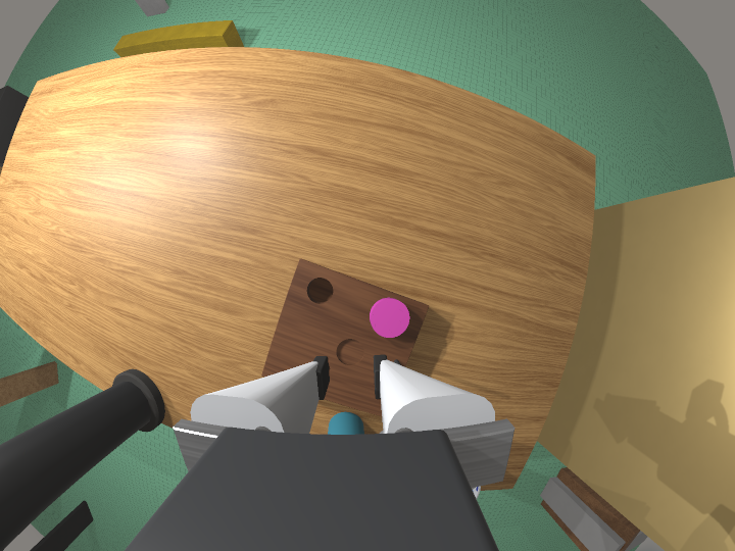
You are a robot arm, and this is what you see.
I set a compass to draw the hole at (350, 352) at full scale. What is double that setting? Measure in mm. 29 millimeters
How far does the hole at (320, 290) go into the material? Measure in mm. 17 millimeters
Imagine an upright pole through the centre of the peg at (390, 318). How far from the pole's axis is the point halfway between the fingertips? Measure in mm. 39 millimeters
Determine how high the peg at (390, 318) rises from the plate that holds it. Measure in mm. 13 millimeters
